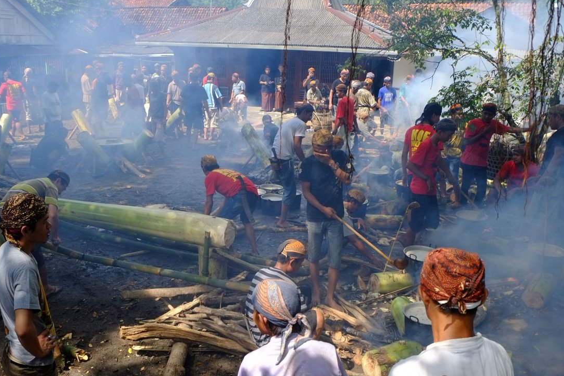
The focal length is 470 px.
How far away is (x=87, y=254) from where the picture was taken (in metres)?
6.50

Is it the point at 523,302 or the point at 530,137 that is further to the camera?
the point at 523,302

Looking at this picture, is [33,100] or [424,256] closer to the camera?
[424,256]

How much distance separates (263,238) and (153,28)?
2992 cm

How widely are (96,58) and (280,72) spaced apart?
11.9 metres

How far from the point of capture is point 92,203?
738 centimetres

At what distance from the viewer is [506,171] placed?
307 inches

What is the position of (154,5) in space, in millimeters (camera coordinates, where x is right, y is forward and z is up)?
(-11612, 43201, 16538)

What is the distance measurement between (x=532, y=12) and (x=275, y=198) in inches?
206

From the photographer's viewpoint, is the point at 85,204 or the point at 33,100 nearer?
the point at 85,204

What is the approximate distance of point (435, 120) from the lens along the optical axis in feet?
25.5

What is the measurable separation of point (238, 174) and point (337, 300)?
239cm

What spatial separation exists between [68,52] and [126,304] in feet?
80.7

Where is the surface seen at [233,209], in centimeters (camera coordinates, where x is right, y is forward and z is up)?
(-73, 703, -32)

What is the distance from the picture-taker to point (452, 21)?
31.6ft

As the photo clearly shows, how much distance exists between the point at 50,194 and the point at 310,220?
312 centimetres

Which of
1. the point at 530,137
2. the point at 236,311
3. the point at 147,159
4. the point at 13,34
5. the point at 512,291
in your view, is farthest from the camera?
the point at 13,34

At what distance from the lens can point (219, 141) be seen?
1481 cm

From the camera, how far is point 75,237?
736 cm

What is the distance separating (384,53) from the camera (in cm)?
1703

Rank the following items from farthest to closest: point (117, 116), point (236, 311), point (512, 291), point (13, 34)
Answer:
point (13, 34) > point (117, 116) > point (512, 291) > point (236, 311)

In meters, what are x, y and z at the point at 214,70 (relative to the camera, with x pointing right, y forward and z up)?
(-3.41, 23.87, 5.89)

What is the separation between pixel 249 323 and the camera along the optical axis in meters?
3.55
